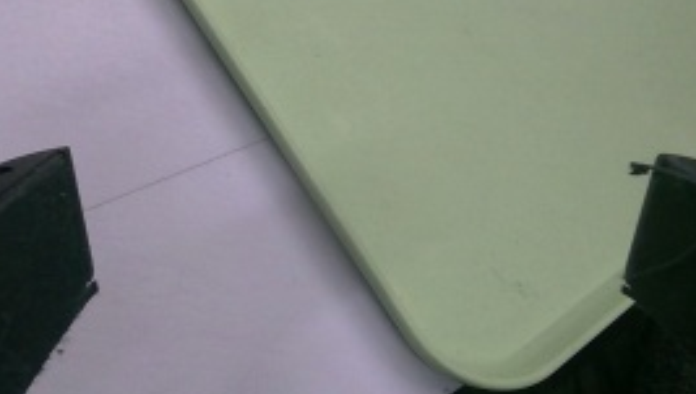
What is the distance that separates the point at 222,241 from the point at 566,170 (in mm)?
143

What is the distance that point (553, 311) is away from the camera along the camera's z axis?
20.3 cm

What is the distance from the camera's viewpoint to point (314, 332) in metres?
0.176

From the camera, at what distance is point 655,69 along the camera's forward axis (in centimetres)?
28.3

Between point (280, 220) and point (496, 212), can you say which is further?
point (496, 212)

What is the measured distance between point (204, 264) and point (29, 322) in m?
0.102

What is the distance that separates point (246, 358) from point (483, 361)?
7.8 centimetres

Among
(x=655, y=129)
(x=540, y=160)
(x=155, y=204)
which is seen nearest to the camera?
(x=155, y=204)

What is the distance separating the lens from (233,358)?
164 millimetres

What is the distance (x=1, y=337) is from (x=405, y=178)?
15.8 cm

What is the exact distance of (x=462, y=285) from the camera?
7.73 inches

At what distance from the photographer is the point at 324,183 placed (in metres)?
0.190

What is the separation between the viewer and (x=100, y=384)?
0.150 metres

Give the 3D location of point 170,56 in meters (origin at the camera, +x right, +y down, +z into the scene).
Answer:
(-0.065, -0.051, 0.206)

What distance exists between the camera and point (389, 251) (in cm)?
19.3

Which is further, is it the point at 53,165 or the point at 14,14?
the point at 14,14

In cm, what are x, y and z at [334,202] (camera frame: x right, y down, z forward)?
(-0.5, 0.2, 18.9)

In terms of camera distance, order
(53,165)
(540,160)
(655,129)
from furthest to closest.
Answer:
(655,129), (540,160), (53,165)

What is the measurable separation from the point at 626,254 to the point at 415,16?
0.130 m

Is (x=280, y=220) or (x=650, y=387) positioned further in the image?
(x=650, y=387)

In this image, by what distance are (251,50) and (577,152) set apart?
0.459 ft

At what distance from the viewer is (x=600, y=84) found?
10.46 inches

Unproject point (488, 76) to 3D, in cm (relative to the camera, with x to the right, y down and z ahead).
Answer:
(6.0, -5.1, 24.6)
